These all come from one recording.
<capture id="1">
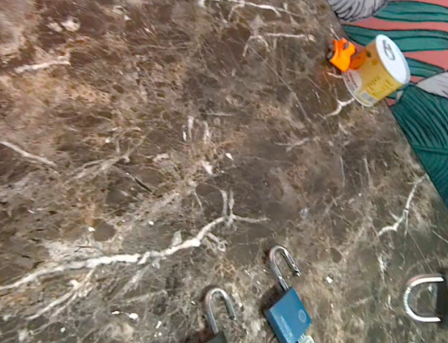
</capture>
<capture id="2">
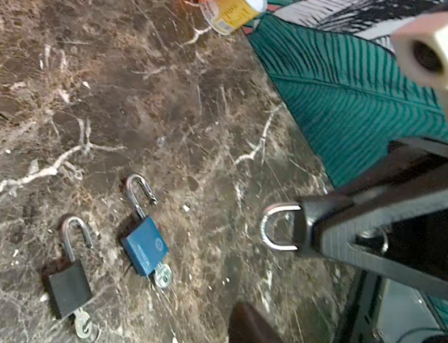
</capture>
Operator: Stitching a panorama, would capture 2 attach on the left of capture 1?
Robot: No
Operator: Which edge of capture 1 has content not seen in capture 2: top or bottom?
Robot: Top
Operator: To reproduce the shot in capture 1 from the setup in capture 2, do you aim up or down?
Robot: Up
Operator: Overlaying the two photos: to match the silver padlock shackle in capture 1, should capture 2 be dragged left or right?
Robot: Right
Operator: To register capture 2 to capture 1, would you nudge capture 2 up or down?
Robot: Down
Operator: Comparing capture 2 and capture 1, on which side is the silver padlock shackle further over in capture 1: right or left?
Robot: Right
